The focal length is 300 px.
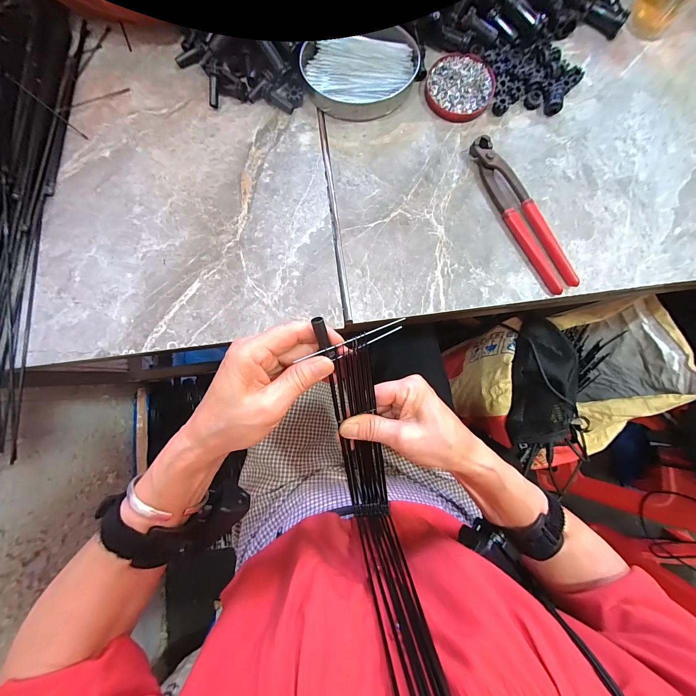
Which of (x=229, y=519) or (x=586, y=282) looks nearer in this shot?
(x=229, y=519)

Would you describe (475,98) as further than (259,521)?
No

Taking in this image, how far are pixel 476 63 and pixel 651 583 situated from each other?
0.57m

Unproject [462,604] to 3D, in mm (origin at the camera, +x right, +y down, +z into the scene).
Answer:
(78, 177, 204)

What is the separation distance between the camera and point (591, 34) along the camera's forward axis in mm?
380

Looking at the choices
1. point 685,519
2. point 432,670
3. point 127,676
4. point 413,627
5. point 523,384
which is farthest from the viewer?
point 685,519

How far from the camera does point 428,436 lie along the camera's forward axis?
25.0 cm

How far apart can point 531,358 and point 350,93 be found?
0.48 m

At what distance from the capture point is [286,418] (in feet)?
1.52

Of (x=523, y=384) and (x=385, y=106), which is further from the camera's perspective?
(x=523, y=384)

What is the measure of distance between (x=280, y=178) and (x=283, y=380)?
0.854ft

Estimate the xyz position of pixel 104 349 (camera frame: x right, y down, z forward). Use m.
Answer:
(-0.266, 0.002, 0.324)

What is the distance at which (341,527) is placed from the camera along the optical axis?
31.7 centimetres

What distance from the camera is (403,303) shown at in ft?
1.11

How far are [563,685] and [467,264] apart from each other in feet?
1.10

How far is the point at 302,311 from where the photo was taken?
13.18 inches

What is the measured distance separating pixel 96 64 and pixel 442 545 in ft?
2.16

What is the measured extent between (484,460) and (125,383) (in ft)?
3.36

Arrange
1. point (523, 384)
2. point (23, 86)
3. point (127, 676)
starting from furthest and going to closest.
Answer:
point (523, 384)
point (23, 86)
point (127, 676)

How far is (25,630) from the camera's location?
0.21m

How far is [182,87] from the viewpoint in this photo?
360mm

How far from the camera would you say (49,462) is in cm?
66.5

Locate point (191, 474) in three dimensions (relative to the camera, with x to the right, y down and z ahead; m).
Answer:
(-0.118, 0.095, 0.224)
